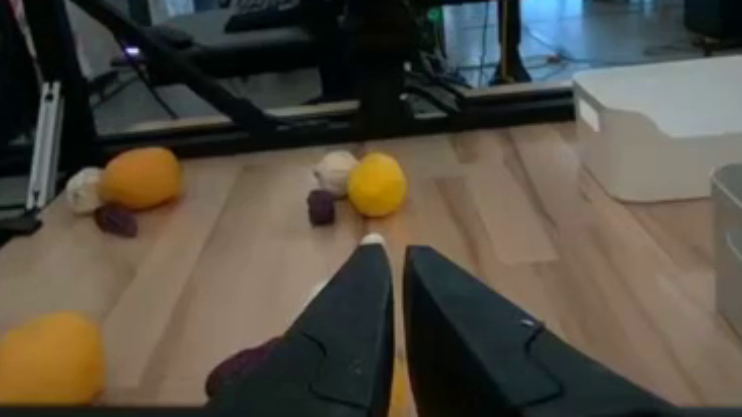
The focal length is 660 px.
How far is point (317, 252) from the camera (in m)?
0.52
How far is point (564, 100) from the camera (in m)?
0.76
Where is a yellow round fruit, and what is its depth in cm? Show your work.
Position in the image: (380, 185)
Edges: (356, 207), (399, 165)
Span in pixels = sqrt((399 - 356)^2 + (207 - 165)^2) = 60 px
True span: about 5.1 cm
Depth = focal length * true span / span in pixels = 660 * 5.1 / 60 = 56.1 cm
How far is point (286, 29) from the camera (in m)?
1.20
